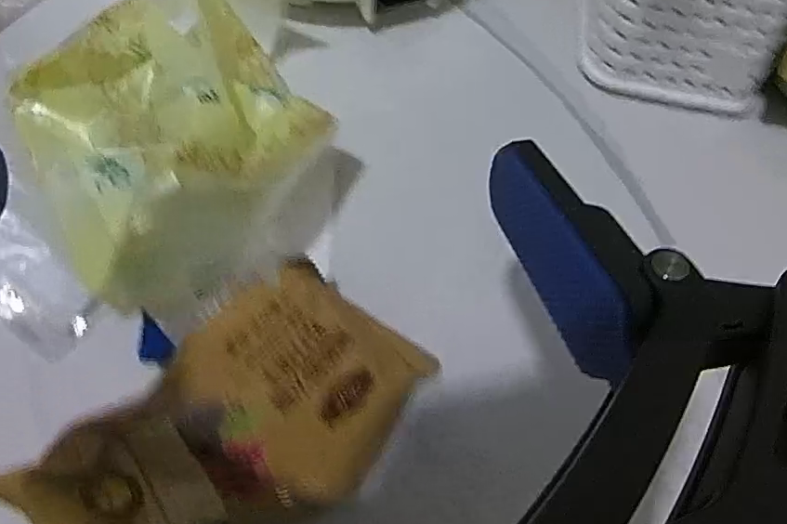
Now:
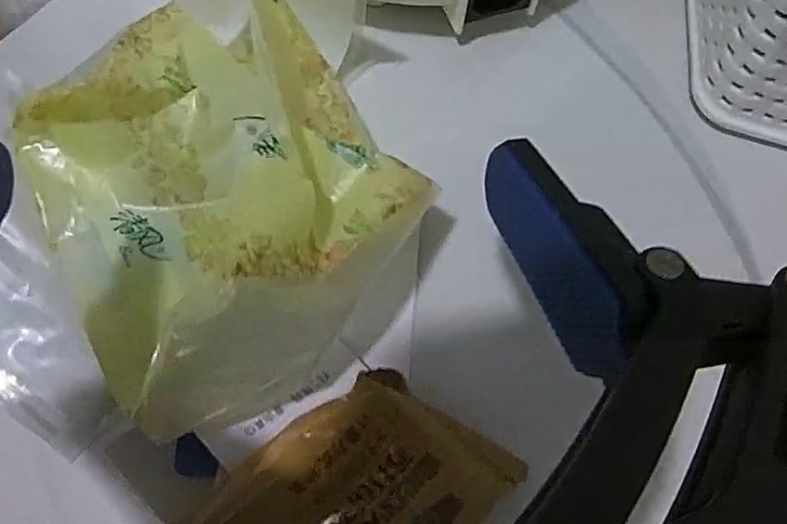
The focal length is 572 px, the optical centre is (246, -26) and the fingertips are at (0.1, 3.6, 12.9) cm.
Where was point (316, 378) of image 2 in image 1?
[249, 276]
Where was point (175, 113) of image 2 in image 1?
[136, 77]
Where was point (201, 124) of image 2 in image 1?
[157, 85]
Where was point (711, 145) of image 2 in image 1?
[601, 106]
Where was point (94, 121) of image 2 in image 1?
[75, 85]
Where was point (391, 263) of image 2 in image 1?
[302, 179]
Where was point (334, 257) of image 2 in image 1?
[255, 169]
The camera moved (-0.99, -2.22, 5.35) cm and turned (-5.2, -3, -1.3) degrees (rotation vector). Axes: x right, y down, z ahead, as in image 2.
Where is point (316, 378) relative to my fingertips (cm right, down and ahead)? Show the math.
Same point in image 1: (249, 276)
Lens distortion: too large to triangulate
Depth: about 12.3 cm
Right of the camera: about 1.9 cm
Down from the camera: about 10.7 cm
From the fingertips = (right, down, depth) - fingertips = (1.9, 10.7, 12.3) - (0.1, 3.6, 12.9) = (1.8, 7.1, -0.6) cm
Between the fingers? no
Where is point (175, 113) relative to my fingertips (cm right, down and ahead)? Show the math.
Same point in image 1: (136, 77)
Lens distortion: small
Without the rotation = (136, 77) rotated by (5.2, 3, 1.3) degrees = (166, 21)
Parallax in y = 21 - 113 = -92 px
Pixels from centre = 21 - (-26) = 47 px
Depth = (focal length * move down - pixels from centre * move ahead) / parallax = (572 * (-2.22) - 47 * 5.35) / (-92) = (-1269.84 - 251.45) / (-92) = -1521.29 / (-92) = 16.5 cm
Right of the camera = (x - centre x) * depth / focal length = (175 - 246) * 16.5 / 572 = -2.0 cm
Down from the camera = (y - centre y) * depth / focal length = (113 - (-26)) * 16.5 / 572 = 4.0 cm
From the fingertips = (right, down, depth) - fingertips = (-2.0, 4.0, 16.5) - (0.1, 3.6, 12.9) = (-2.1, 0.4, 3.6) cm
Between the fingers? no
